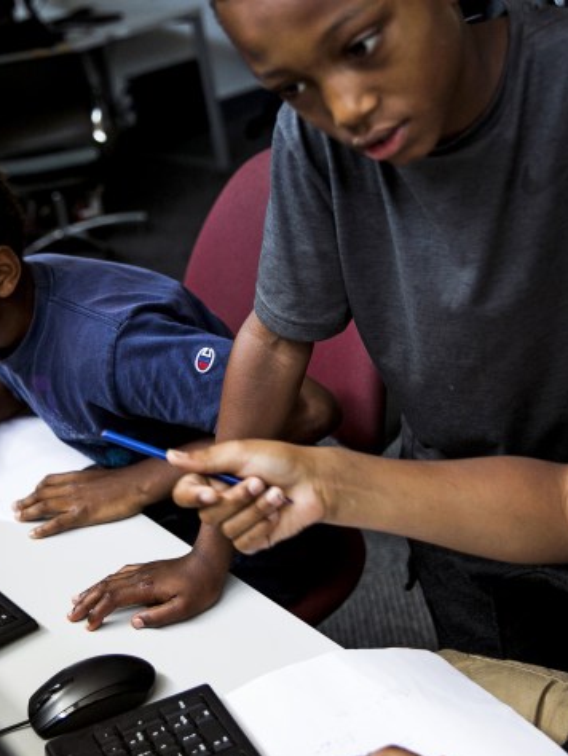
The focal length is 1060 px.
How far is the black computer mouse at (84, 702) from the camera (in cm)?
96.9
